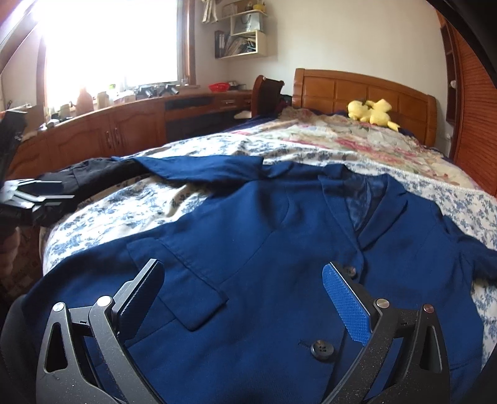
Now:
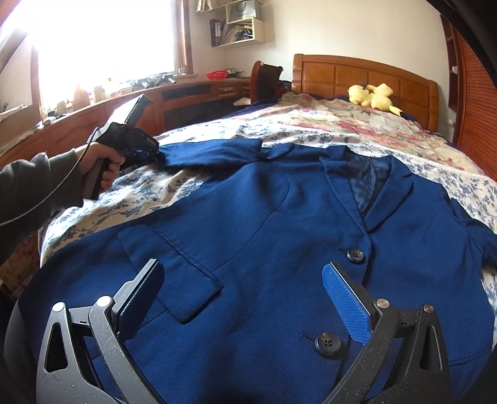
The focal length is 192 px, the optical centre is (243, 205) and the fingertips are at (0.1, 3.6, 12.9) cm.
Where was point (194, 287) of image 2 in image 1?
[201, 299]
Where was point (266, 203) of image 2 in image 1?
[267, 222]
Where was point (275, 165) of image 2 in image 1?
[276, 183]
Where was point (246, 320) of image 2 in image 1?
[250, 329]
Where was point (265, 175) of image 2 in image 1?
[266, 194]
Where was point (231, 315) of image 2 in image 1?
[236, 325]
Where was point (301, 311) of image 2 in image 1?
[298, 321]
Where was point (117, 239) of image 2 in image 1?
[126, 251]
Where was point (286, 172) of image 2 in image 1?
[286, 191]
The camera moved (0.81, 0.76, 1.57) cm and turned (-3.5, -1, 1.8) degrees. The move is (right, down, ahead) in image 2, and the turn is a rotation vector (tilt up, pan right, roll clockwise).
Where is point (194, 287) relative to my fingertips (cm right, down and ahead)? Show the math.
Same point in image 1: (201, 299)
Lens distortion: too large to triangulate
Depth ≈ 13.9 cm
Right of the camera ≈ -3.9 cm
Down from the camera ≈ 6.5 cm
From the fingertips = (right, down, depth) - fingertips = (-3.9, 6.5, 13.9) - (0.1, 3.6, 12.9) = (-4.0, 2.9, 1.0) cm
Would closing now pinch that exact spot? no
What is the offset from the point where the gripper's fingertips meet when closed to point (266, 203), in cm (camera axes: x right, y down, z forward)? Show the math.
Same point in image 1: (267, 222)
Lens distortion: small
With the camera's turn undone = (267, 222) rotated by (3.5, 1, -1.8) degrees = (271, 209)
Shift in y = 209 - 203 = 6 px, too small to triangulate
Depth ≈ 24.0 cm
Right of the camera = (x - centre x) × depth / focal length = (266 - 243) × 24.0 / 192 = 2.9 cm
Down from the camera = (y - centre y) × depth / focal length = (203 - 205) × 24.0 / 192 = -0.2 cm
From the fingertips = (right, down, depth) - fingertips = (2.9, -0.2, 24.0) - (0.1, 3.6, 12.9) = (2.8, -3.8, 11.1) cm
Would closing now pinch that exact spot? no
